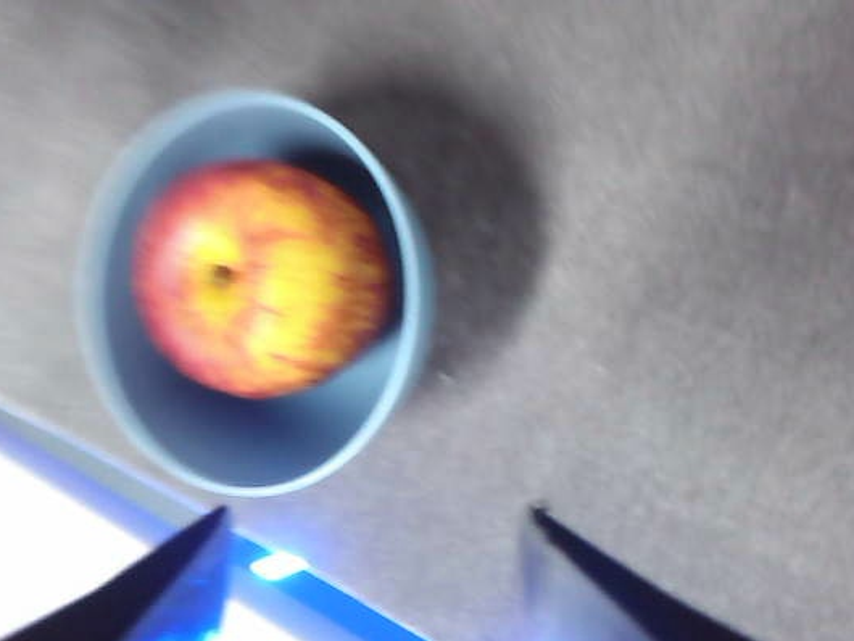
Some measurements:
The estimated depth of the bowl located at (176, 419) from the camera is 24.5cm.
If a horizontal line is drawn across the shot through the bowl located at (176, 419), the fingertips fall below it.
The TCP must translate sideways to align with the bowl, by 6.9cm left.
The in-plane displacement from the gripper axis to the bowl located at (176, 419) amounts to 6.9cm left and 2.7cm down.
